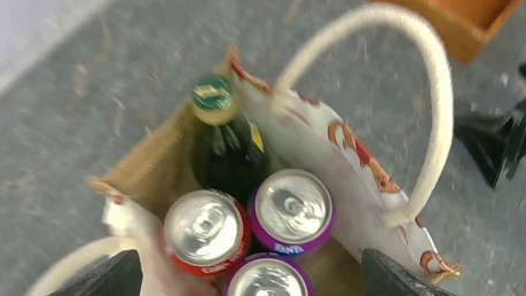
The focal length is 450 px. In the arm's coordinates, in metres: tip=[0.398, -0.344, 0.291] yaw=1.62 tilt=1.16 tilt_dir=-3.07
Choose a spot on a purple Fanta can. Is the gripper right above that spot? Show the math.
Purple Fanta can: at (292, 210)
Going straight down, the gripper lands at: (263, 292)
Offset right in the image ≈ 0.021 m
Offset up in the image ≈ 0.057 m
Image right, in the arm's axes = (cos(yaw), sin(yaw)) = (cos(1.62), sin(1.62)) = (-0.049, 0.999)
Image up, in the arm's axes = (-sin(yaw), cos(yaw)) = (-0.999, -0.049)
Move = offset right · image right + offset up · image up = 0.021 · (-0.049, 0.999) + 0.057 · (-0.999, -0.049) = (-0.058, 0.018) m
Goal = tip + move = (0.398, -0.344) + (-0.058, 0.018) = (0.340, -0.326) m
Distance to move = √((-0.058)² + 0.018²) = 0.061 m
Lined up (within 0.02 m)? 0.061 ≥ 0.02, so no
